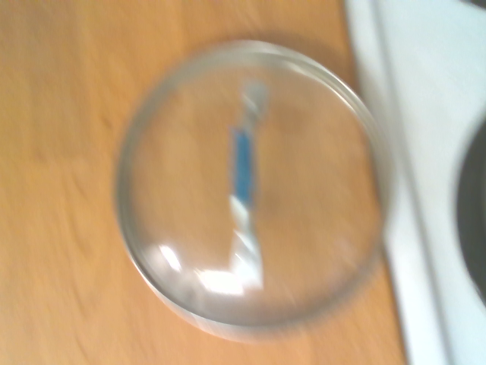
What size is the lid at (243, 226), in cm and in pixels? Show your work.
Real size ~ 16.5 cm
Edges: (223, 324), (282, 48)
Size in the image = sqrt((282 - 223)**2 + (324 - 48)**2) = 282 px
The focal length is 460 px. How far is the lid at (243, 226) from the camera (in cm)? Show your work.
Depth = focal length * real size / size in the image = 460 * 16.5 / 282 = 26.9 cm
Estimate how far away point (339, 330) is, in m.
0.267
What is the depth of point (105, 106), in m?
0.287
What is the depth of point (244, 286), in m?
0.269
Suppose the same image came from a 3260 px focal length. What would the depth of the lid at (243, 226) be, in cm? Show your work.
Depth = focal length * real size / size in the image = 3260 * 16.5 / 282 = 190.7 cm
